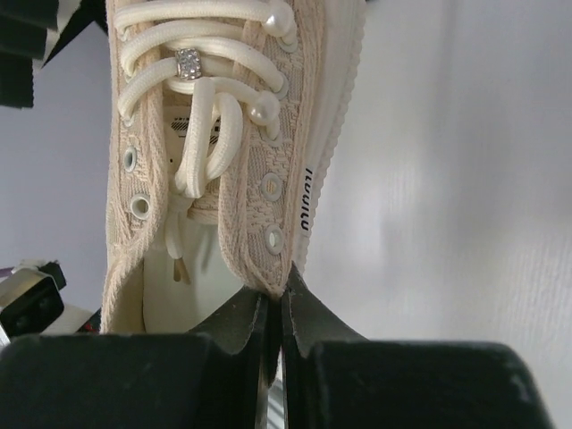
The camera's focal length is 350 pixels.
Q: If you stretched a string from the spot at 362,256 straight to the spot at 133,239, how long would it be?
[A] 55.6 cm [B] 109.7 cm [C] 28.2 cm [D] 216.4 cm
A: [C] 28.2 cm
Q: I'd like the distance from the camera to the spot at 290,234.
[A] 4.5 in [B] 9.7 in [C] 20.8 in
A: [A] 4.5 in
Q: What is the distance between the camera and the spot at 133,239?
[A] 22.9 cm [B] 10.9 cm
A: [B] 10.9 cm
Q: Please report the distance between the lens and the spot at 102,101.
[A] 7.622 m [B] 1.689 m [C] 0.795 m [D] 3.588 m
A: [C] 0.795 m
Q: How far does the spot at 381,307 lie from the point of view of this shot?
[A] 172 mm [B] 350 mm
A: [B] 350 mm
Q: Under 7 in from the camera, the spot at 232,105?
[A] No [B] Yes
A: [B] Yes
